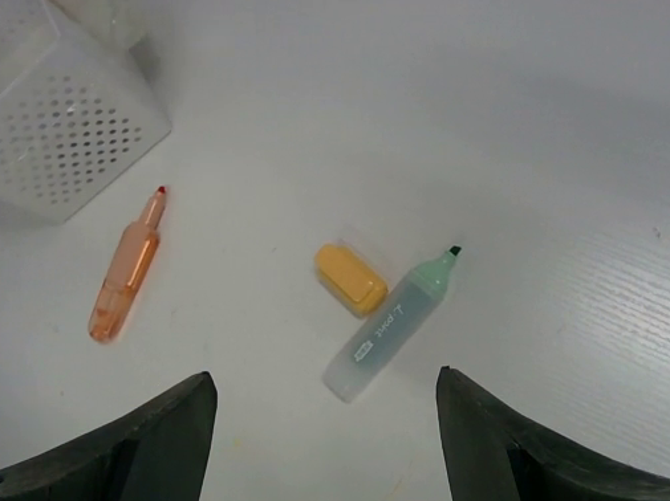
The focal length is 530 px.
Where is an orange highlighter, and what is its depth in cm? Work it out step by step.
Pixel: (138, 244)
Opposite edges: (97, 341), (163, 187)
Size in pixels = sqrt((163 - 97)^2 + (341 - 187)^2) = 168 px
Physical size ≈ 11.7 cm
Depth = focal length * physical size / size in pixels = 530 * 11.7 / 168 = 36.9 cm
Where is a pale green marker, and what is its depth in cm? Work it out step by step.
Pixel: (415, 297)
Opposite edges: (334, 391), (458, 247)
Size in pixels = sqrt((458 - 334)^2 + (391 - 247)^2) = 190 px
Physical size ≈ 10.7 cm
Depth = focal length * physical size / size in pixels = 530 * 10.7 / 190 = 29.8 cm
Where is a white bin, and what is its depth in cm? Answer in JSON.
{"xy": [32, 115], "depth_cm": 32.2}
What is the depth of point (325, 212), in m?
0.330
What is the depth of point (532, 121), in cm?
29.5
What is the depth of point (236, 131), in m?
0.368
